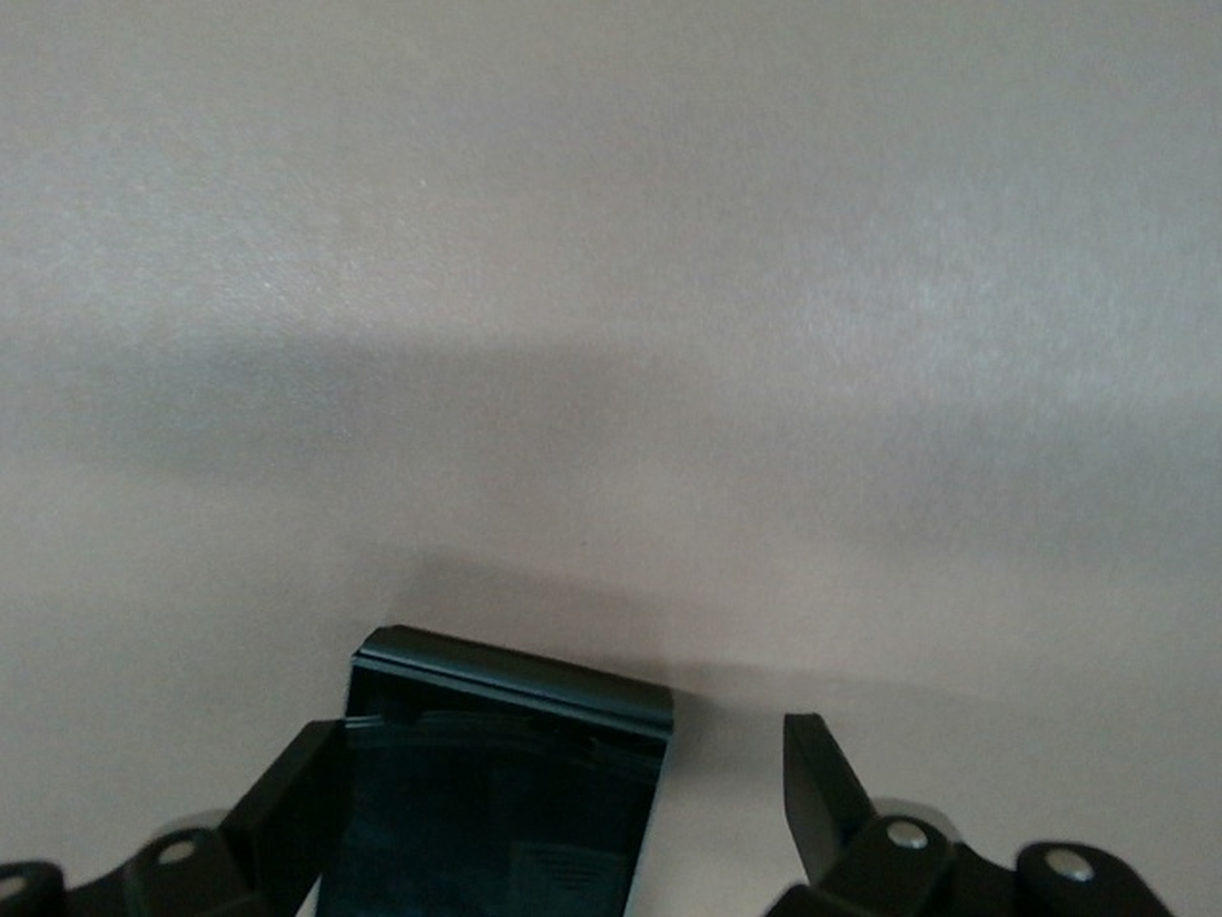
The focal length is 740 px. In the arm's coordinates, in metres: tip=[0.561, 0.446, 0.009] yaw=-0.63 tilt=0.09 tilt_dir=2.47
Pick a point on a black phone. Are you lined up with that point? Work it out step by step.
Black phone: at (508, 803)
Going straight down, the gripper lands at: (567, 730)
Gap right in the image ≈ -0.011 m
Gap up in the image ≈ -0.010 m
Image right, in the arm's axes = (cos(yaw), sin(yaw)) = (cos(-0.63), sin(-0.63)) = (0.808, -0.589)
Image up, in the arm's axes = (-sin(yaw), cos(yaw)) = (0.589, 0.808)
Move = gap right · image right + gap up · image up = -0.011 · (0.808, -0.589) + (-0.010) · (0.589, 0.808) = (-0.015, -0.002) m
Target = tip + move = (0.561, 0.446) + (-0.015, -0.002) = (0.546, 0.444) m
Length of the move = √((-0.015)² + (-0.002)²) = 0.015 m
Lined up (within 0.02 m)? 0.015 < 0.02, so yes
